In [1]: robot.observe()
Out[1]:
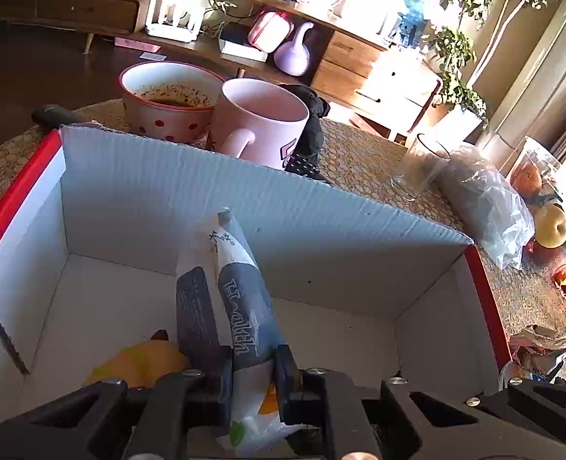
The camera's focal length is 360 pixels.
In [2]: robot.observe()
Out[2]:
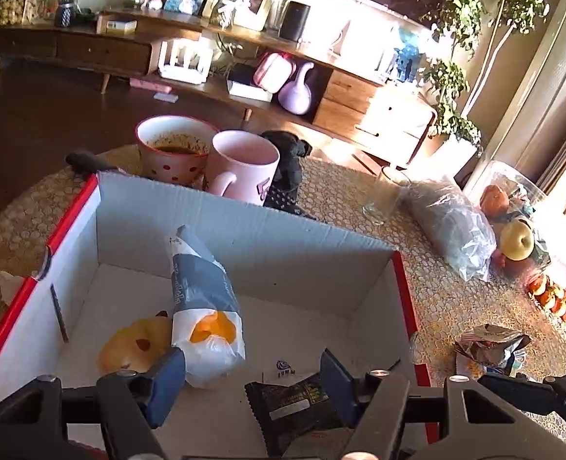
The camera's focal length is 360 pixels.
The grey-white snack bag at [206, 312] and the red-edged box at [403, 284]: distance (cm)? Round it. 17 centimetres
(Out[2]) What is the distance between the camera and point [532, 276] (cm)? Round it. 58 centimetres
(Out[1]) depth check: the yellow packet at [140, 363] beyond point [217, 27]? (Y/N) N
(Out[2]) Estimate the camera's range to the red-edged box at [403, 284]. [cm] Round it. 30 centimetres
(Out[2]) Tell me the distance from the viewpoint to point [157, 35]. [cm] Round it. 158 centimetres
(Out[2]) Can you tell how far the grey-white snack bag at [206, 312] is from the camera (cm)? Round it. 24 centimetres
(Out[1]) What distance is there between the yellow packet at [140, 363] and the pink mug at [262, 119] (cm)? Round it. 20 centimetres
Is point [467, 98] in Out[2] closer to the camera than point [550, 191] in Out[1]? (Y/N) N
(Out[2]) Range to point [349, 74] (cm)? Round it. 152 centimetres
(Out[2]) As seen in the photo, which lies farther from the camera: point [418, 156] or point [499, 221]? Point [418, 156]
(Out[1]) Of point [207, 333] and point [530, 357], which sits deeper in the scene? Point [530, 357]
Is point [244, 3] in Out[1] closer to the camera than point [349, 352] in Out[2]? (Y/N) N
